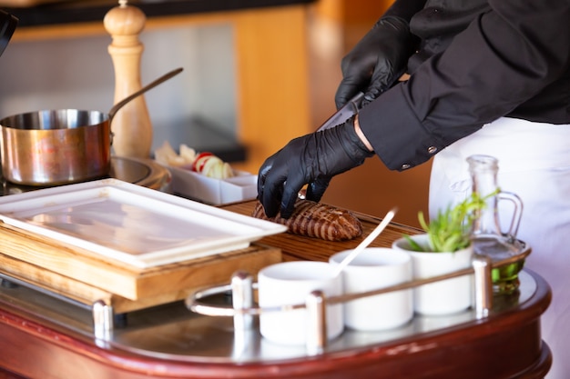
Input: Depth comparison between the white ceramic cup at (373,279) and the steak slice at (317,221): which is farther?
Output: the steak slice
Input: Any idea how wide the white ceramic cup at (373,279) is? No need to be exact.
Output: around 0.1 m
Input: How far would I have to move to get from the chef knife at (344,112) to the steak slice at (317,221) in a straight line? No need to be exact.
Output: around 0.3 m
